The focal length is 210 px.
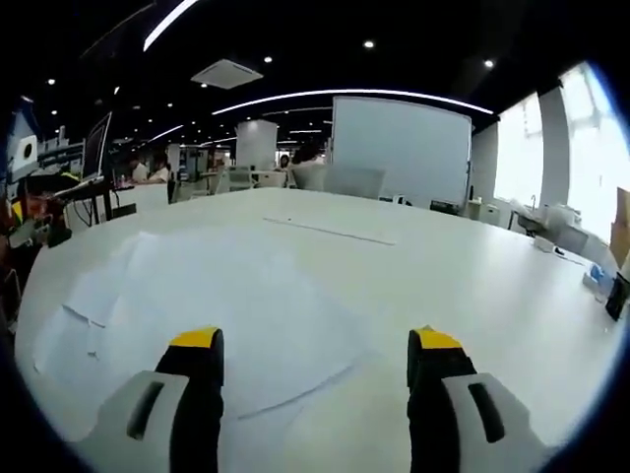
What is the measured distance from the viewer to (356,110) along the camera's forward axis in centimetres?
106.2

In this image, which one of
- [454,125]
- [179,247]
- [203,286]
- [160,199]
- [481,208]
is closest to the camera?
[203,286]

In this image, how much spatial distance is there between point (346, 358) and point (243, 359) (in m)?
0.072

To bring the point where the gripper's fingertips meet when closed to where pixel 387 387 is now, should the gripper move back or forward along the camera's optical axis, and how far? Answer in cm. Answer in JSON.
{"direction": "back", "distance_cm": 2.5}

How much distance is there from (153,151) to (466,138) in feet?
21.806

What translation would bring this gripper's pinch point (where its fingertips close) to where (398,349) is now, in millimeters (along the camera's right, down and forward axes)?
(52, 29, 7)

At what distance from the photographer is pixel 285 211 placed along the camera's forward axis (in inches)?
22.13

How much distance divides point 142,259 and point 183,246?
0.077 metres

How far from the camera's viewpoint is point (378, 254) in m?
0.315

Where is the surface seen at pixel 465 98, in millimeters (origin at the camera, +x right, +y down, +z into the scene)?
(2900, -2747, 2498)

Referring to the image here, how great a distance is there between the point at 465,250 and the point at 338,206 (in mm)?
430

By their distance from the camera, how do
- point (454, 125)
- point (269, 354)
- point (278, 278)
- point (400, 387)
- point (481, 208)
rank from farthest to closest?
point (481, 208) → point (454, 125) → point (278, 278) → point (269, 354) → point (400, 387)

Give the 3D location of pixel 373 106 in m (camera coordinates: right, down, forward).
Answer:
(0.349, -0.799, 1.029)

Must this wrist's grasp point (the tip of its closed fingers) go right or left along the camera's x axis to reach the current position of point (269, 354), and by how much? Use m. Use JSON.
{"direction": "left", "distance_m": 0.044}

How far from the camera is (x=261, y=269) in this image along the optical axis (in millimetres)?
247

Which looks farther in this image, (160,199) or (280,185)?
(280,185)

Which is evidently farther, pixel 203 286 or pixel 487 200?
pixel 487 200

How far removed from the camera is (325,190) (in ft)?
3.762

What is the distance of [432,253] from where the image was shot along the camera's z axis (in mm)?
328

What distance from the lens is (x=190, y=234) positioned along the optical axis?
348 millimetres

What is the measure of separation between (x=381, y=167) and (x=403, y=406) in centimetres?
123.3

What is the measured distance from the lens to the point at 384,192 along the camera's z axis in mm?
1189

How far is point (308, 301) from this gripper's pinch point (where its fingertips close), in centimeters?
6.9

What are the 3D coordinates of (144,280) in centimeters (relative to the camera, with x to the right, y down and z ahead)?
(-20.7, 4.9, 18.3)

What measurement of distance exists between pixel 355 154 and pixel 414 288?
1104 mm

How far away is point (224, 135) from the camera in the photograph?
14.998 feet
